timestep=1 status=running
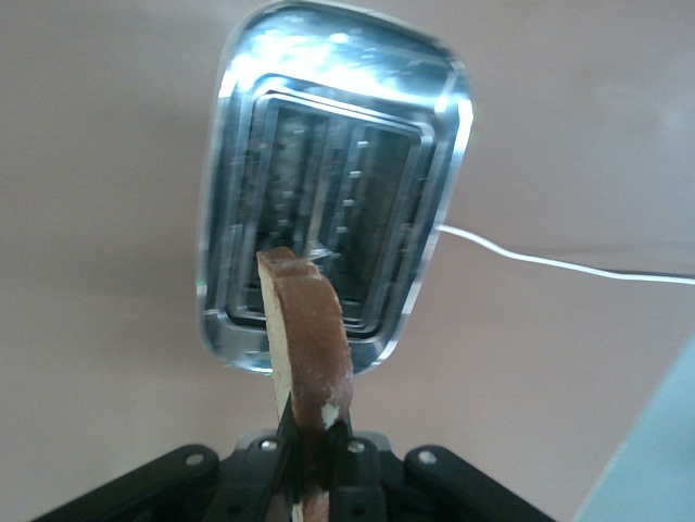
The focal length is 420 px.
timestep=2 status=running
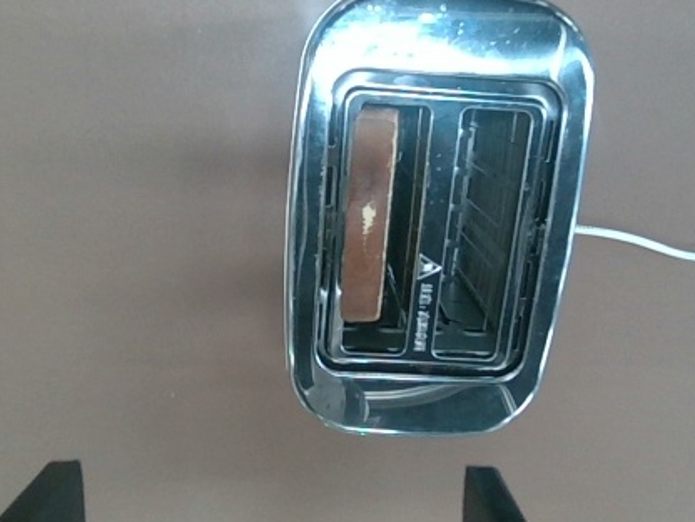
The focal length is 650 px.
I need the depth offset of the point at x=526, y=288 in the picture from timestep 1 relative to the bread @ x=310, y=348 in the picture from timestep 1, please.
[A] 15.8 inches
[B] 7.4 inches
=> A
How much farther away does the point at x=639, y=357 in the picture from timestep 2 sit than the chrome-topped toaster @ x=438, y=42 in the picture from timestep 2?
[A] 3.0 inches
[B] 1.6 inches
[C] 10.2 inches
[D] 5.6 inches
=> C
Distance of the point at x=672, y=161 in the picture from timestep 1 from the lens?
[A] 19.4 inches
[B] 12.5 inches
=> A
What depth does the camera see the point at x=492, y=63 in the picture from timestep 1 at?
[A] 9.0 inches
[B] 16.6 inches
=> B
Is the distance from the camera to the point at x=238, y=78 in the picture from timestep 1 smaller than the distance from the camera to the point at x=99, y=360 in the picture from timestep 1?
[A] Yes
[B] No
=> A
